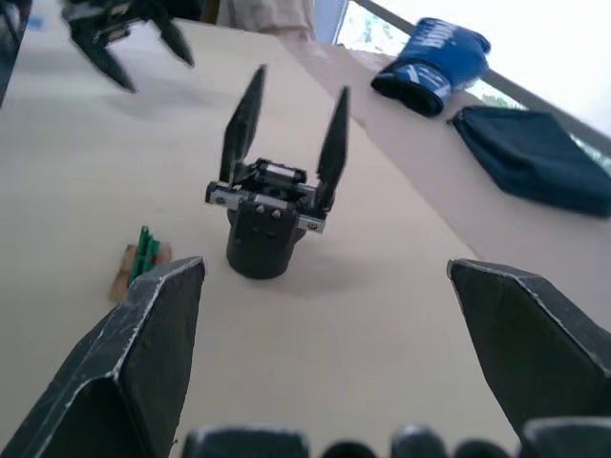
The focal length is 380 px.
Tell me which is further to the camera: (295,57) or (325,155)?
(295,57)

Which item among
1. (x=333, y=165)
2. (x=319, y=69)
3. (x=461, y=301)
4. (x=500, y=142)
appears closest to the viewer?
(x=461, y=301)

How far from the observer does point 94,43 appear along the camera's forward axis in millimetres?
344

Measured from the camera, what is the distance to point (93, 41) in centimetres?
34.3

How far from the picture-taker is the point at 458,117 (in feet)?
2.006

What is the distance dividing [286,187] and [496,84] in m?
0.858

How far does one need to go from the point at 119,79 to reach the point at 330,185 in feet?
0.873

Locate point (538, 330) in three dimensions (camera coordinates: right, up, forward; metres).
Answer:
(0.042, -0.019, 0.069)

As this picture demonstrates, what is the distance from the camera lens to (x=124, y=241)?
0.255 meters

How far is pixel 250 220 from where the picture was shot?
227 mm

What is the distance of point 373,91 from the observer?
25.21 inches

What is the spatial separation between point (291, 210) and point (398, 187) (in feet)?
0.700

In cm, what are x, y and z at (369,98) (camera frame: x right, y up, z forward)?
(9.8, 20.9, 60.5)

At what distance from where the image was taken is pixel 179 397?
7.7 centimetres

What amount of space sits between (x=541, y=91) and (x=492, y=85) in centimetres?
11.5

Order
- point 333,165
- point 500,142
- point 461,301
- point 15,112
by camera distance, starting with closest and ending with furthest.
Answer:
point 461,301, point 333,165, point 15,112, point 500,142

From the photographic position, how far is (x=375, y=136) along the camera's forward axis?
0.497 meters

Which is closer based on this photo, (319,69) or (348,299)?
(348,299)

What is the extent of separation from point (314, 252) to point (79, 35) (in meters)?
0.294

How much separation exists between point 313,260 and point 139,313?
224 mm

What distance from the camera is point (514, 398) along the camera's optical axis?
0.249 ft

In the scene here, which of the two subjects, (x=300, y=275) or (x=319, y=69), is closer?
(x=300, y=275)

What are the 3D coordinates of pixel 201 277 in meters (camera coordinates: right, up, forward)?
(-0.030, -0.013, 0.104)
